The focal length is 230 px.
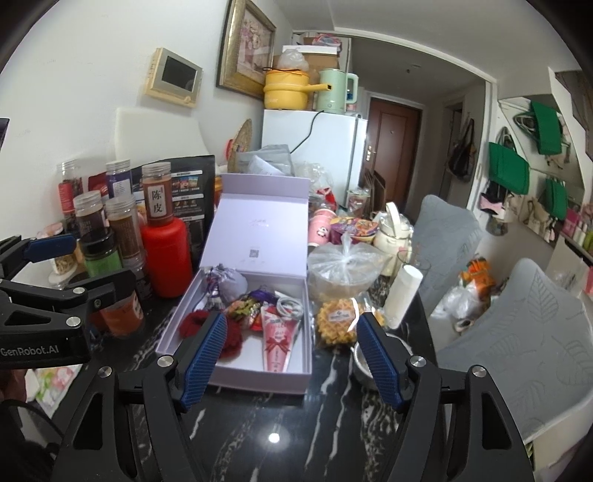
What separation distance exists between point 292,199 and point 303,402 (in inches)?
17.64

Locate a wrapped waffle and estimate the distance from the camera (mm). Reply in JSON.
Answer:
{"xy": [339, 321], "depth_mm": 372}

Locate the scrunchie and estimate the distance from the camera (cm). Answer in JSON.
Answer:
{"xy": [232, 336], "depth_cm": 32.1}

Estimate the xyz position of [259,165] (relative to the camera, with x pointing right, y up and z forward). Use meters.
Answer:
(-0.095, 0.261, 0.647)

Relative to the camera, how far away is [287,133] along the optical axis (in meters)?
0.991

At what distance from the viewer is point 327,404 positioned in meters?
0.275

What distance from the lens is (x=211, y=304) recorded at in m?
0.390

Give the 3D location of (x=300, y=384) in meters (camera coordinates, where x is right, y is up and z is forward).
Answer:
(0.012, -0.180, 0.277)

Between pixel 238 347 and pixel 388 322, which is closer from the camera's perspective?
pixel 238 347

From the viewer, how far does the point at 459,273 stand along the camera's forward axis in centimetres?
55.1

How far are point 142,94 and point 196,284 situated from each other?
1.697ft

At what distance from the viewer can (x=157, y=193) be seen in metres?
0.353

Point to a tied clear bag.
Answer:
(343,267)

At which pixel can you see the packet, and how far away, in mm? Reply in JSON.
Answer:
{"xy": [276, 339], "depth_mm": 345}

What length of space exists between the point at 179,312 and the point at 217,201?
349 millimetres

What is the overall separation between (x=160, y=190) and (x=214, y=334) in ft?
1.170

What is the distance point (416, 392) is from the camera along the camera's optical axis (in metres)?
0.061

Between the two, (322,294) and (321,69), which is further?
(321,69)

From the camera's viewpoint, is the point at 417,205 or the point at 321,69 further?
the point at 417,205

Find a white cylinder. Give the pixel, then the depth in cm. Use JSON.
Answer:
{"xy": [402, 293], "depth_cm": 38.4}

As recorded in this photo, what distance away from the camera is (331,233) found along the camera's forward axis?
60.1 cm

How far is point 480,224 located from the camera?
145.6 centimetres
